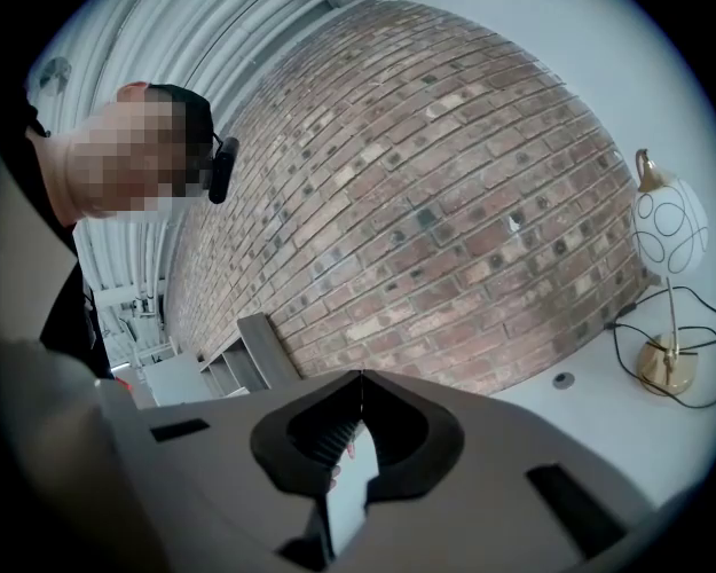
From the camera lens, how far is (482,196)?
1.052 feet

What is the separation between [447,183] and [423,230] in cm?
12.9

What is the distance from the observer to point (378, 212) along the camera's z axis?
1.395ft

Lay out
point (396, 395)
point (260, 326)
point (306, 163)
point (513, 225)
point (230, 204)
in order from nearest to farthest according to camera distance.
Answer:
1. point (396, 395)
2. point (513, 225)
3. point (306, 163)
4. point (260, 326)
5. point (230, 204)

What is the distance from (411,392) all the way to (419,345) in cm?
40.2

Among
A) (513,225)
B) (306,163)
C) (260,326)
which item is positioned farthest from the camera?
(260,326)

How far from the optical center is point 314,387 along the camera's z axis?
82mm

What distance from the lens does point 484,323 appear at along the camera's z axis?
0.36 metres

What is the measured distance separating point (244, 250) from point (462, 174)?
0.82 m

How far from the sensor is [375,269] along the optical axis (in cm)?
45.4

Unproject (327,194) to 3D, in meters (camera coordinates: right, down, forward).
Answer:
(-0.092, -0.273, 0.476)

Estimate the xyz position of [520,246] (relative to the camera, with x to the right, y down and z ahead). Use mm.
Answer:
(369, -90, 304)

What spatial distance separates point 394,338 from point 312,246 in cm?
36.5

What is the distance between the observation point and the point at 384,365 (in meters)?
0.49

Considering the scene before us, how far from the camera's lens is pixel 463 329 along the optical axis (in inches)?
15.18

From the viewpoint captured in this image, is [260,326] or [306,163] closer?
[306,163]

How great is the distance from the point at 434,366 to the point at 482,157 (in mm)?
544

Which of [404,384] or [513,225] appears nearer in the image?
[404,384]

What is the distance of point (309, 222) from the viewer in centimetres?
51.4

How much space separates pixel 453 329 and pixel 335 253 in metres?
0.38

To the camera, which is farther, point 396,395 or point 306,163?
point 306,163

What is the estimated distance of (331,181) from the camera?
0.46 m

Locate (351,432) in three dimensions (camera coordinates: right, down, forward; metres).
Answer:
(-0.005, 0.095, 0.093)
